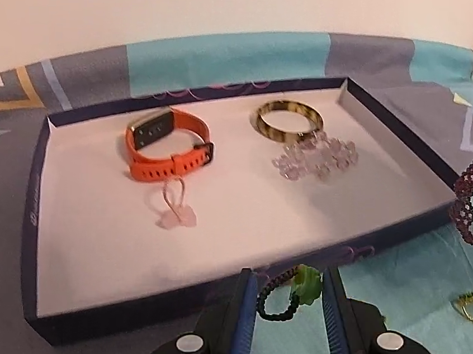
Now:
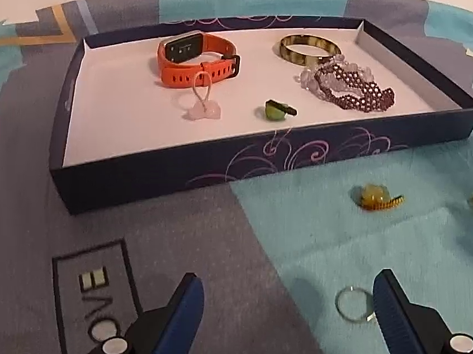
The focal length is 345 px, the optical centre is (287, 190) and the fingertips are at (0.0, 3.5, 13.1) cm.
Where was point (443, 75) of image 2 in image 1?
[429, 148]
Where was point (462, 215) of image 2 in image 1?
[445, 320]
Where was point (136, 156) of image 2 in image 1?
[108, 307]
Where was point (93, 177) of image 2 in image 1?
[68, 323]
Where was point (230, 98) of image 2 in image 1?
[205, 197]
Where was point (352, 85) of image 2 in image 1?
[334, 171]
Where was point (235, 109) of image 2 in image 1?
[210, 211]
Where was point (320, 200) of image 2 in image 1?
[299, 327]
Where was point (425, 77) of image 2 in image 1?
[411, 148]
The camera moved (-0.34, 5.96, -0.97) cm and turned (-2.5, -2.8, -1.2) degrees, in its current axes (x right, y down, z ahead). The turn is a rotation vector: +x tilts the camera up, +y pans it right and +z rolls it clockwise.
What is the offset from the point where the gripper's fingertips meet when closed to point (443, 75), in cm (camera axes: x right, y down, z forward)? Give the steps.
Match in image 1: (429, 148)
Lens distortion: too large to triangulate
Estimated depth: about 27.0 cm
Right of the camera: about 13.8 cm
Down from the camera: about -10.2 cm
From the fingertips = (right, down, depth) - fingertips = (13.8, -10.2, 27.0) - (0.0, 3.5, 13.1) = (13.8, -13.7, 13.9) cm
Is that point where the fingertips would close? no
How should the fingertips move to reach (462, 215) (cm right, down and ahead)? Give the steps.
Match in image 1: (445, 320)
Lens distortion: too large to triangulate
Estimated depth: about 19.4 cm
Right of the camera: about 10.9 cm
Down from the camera: about 1.5 cm
From the fingertips = (right, down, depth) - fingertips = (10.9, 1.5, 19.4) - (0.0, 3.5, 13.1) = (10.9, -2.0, 6.3) cm
Is that point where the fingertips would close? no
